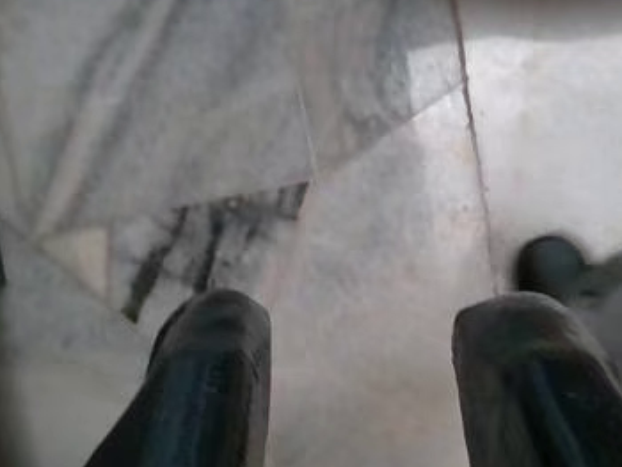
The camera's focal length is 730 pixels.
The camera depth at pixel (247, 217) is 64.6 centimetres.
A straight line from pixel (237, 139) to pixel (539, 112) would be 26.1 centimetres long.
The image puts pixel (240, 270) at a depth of 64.8 centimetres.
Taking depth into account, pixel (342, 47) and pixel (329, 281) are 20.5 centimetres apart.
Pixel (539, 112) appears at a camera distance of 60.9 centimetres.
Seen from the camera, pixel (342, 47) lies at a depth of 63.3 centimetres.
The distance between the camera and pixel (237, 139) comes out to 64.7 centimetres.
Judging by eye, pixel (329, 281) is 63.5 centimetres from the camera.
